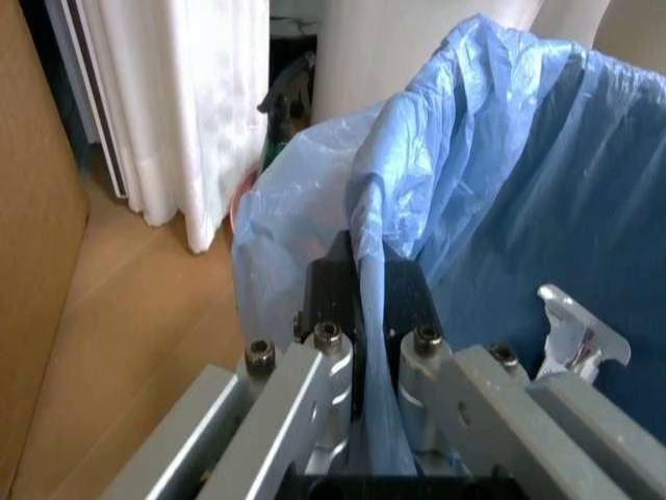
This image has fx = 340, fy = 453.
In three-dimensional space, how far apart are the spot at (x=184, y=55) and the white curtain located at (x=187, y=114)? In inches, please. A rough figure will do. 2
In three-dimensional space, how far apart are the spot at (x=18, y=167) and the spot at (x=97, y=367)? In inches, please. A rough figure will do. 7
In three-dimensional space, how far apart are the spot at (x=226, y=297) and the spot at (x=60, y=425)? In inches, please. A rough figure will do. 8
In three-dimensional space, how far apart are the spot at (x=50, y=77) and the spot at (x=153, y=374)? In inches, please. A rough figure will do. 14
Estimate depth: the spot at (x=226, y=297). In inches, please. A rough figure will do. 19
